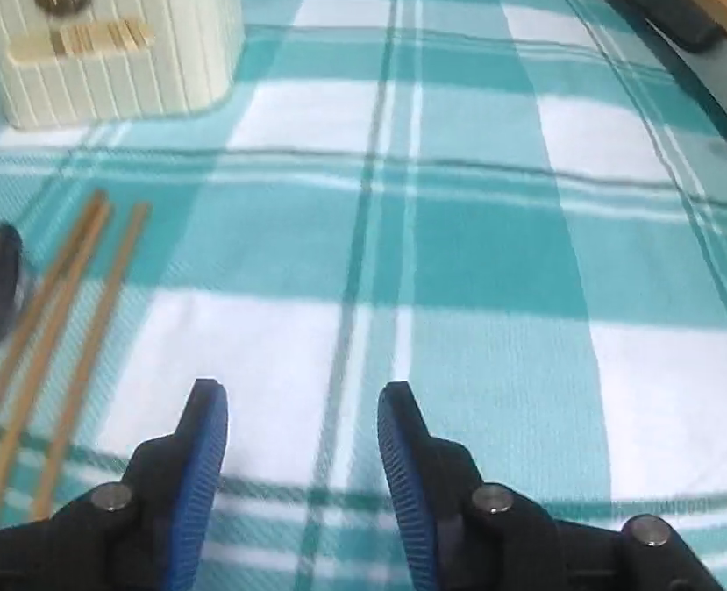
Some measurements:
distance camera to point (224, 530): 15.0 centimetres
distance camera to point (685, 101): 33.7 centimetres
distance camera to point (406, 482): 9.8 centimetres
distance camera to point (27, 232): 22.7 centimetres
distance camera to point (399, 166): 26.4 centimetres
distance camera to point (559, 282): 21.8 centimetres
